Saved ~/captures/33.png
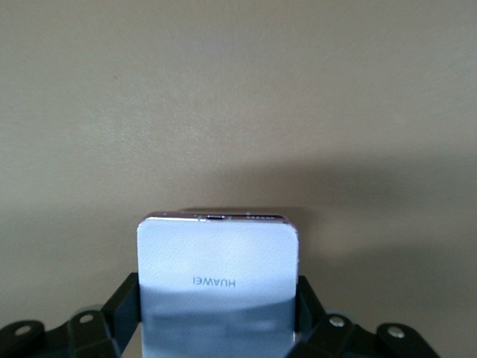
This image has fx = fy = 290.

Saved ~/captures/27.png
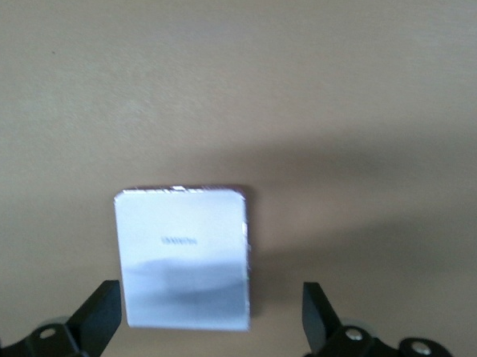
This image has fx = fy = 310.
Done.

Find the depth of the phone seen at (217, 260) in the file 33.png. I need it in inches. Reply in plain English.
Around 5.2 inches.
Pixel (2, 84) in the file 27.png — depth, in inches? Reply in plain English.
It's 7.3 inches away.
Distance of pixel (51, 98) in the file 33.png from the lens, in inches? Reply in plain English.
Approximately 6.8 inches.
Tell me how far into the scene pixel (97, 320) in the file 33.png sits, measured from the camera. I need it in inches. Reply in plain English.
It's about 4.3 inches away.
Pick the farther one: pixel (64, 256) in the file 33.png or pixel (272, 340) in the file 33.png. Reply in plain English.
My answer is pixel (64, 256) in the file 33.png.
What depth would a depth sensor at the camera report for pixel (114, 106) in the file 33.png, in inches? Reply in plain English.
It's roughly 6.7 inches from the lens.
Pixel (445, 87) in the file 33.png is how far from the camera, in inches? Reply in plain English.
It's about 5.9 inches away.
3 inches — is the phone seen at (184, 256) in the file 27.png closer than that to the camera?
no
